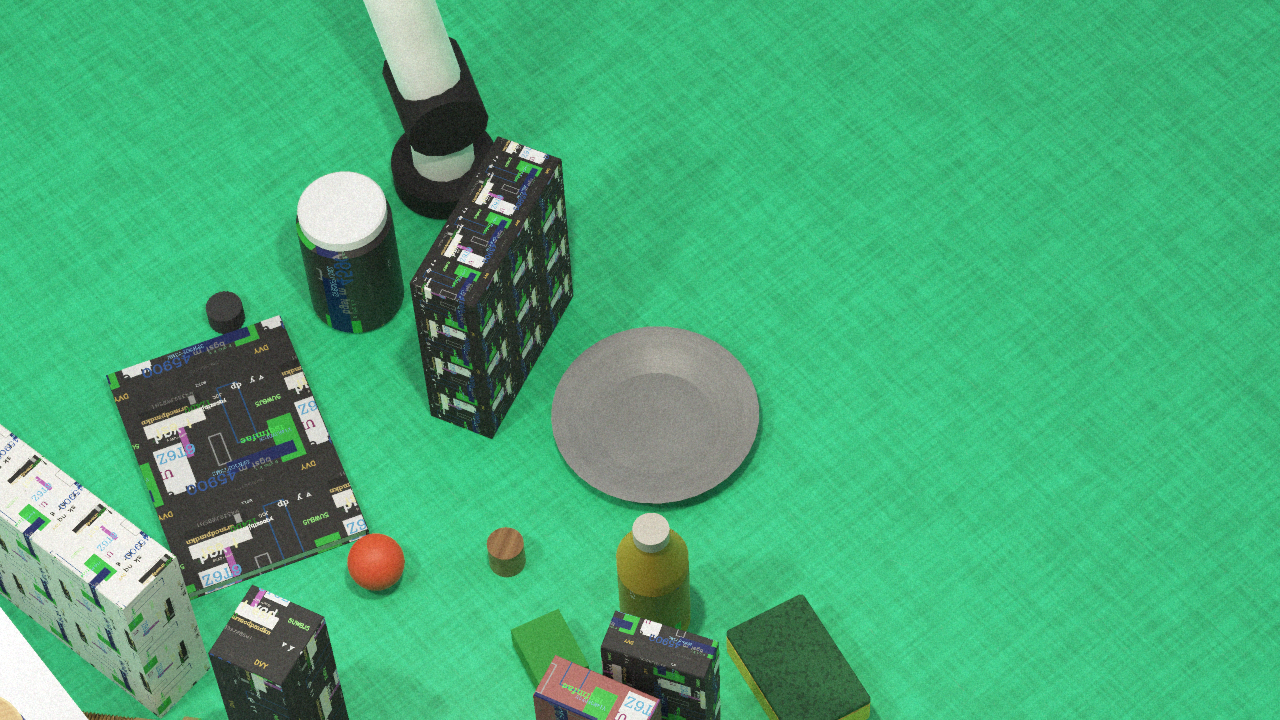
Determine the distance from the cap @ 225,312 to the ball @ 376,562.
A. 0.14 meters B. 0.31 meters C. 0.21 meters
B
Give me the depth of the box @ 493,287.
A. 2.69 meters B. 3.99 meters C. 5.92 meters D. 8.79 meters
A
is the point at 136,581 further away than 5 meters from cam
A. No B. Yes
A
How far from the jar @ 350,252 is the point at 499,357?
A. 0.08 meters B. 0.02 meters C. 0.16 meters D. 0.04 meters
C
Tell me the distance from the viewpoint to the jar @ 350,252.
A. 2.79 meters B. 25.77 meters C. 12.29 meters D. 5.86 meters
A
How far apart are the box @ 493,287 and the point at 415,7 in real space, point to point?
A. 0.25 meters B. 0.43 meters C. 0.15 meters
A
